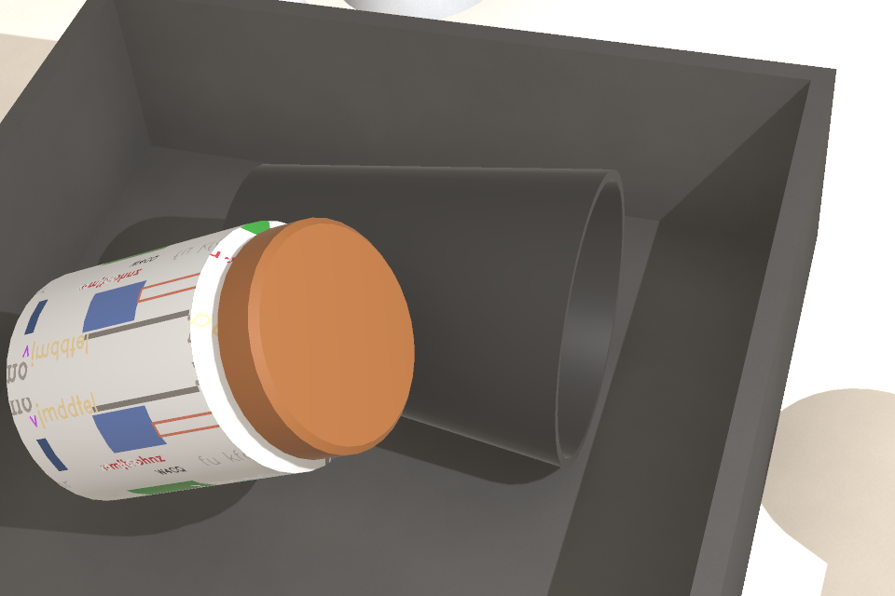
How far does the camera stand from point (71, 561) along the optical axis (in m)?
0.535

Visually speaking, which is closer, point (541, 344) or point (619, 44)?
point (541, 344)

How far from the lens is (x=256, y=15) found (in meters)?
0.606

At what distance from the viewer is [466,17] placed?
71.7 cm

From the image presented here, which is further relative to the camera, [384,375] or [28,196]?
[28,196]

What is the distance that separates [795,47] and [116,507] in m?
0.324

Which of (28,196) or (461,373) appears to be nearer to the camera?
(461,373)

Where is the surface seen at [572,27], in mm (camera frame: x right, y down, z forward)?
(51, -110, 707)

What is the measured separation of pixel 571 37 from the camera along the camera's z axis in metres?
0.581

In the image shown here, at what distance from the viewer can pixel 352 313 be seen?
1.514ft

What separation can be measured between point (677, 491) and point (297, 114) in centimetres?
20.3

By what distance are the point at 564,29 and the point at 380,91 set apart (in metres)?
0.121

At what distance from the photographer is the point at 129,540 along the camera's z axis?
21.23 inches

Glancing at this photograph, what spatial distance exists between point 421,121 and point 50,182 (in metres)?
0.131

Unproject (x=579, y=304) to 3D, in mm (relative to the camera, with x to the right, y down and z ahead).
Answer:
(43, 2, 570)

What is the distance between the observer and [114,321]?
464 millimetres

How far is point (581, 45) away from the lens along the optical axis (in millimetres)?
578
